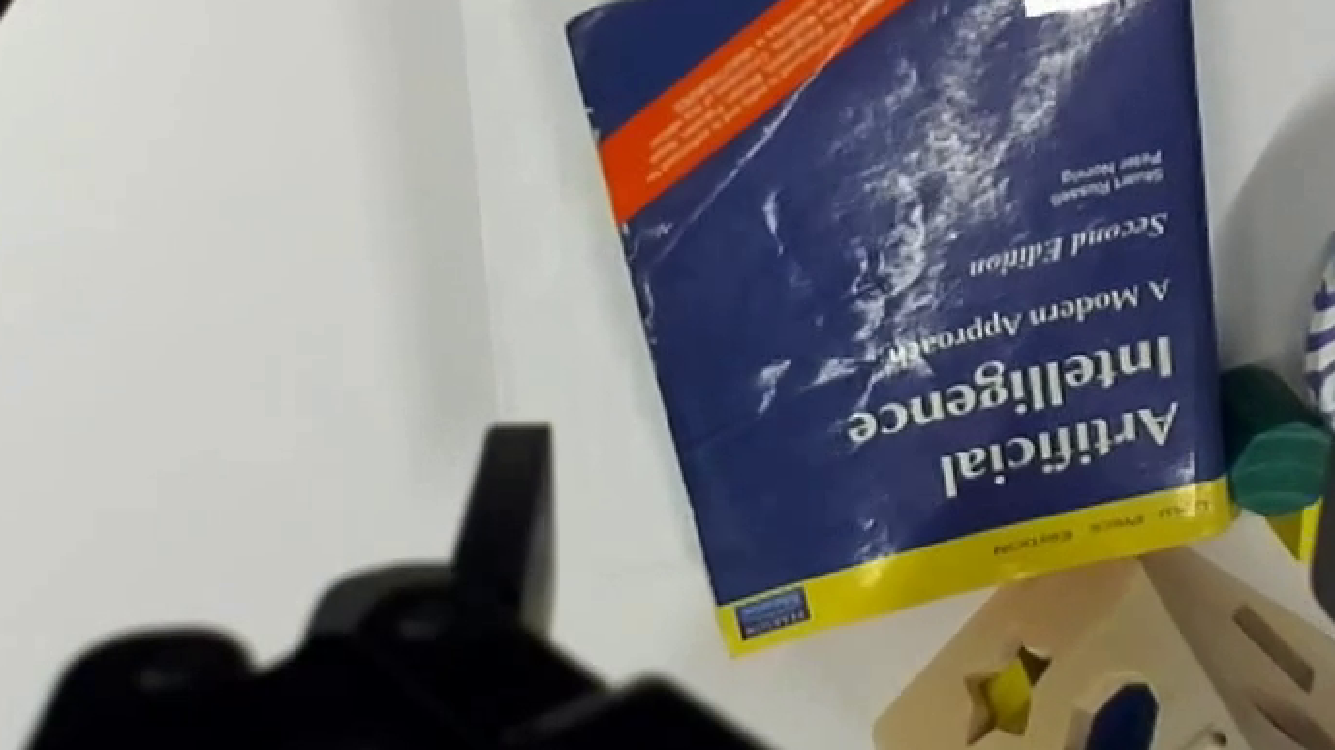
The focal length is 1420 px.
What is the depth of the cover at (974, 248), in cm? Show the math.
Real size ≈ 18.2 cm
Edges: (646, 334), (1201, 189)
Apparent size = √((1201 - 646)² + (334 - 189)²) = 574 px
Depth = focal length × real size / apparent size = 1420 × 18.2 / 574 = 45.0 cm
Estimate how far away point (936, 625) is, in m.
0.57
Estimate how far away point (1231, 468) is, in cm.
50.0
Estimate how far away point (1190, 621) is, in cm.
48.7
